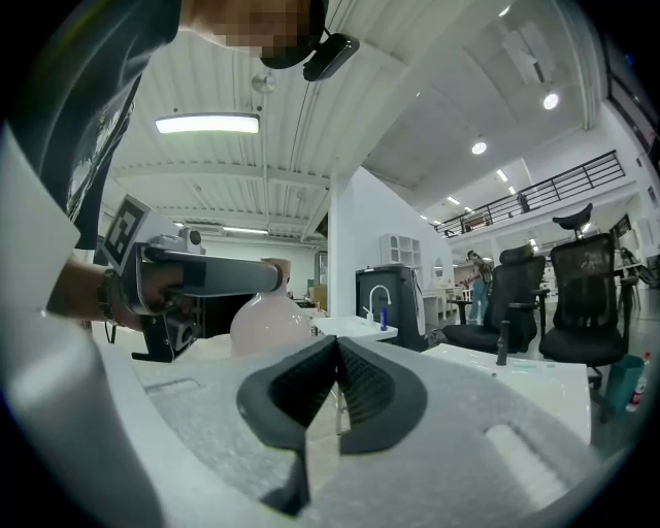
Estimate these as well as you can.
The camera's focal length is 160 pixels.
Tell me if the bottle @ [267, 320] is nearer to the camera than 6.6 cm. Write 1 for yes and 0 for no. 0
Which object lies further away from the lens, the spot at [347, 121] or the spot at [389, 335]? Looks like the spot at [347, 121].
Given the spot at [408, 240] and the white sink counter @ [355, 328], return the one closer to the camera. The white sink counter @ [355, 328] sits closer.
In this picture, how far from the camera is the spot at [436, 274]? I'd say 363 cm.
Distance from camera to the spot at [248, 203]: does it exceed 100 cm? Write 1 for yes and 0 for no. 1
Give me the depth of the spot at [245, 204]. I'd estimate 326 cm.
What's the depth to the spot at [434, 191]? Around 621 cm.
